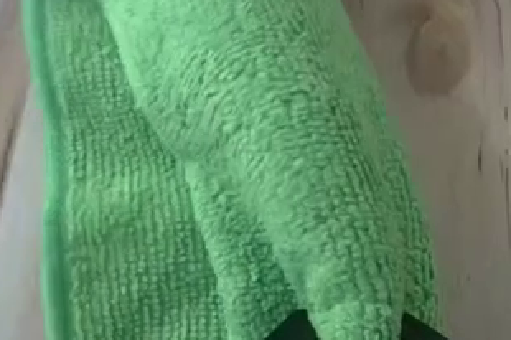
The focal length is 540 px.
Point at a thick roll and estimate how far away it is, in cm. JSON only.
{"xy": [257, 109], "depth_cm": 11.3}
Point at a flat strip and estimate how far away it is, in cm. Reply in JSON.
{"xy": [109, 274], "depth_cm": 11.8}
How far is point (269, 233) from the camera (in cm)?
11.0
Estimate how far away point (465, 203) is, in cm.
12.5
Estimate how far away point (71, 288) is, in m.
0.12
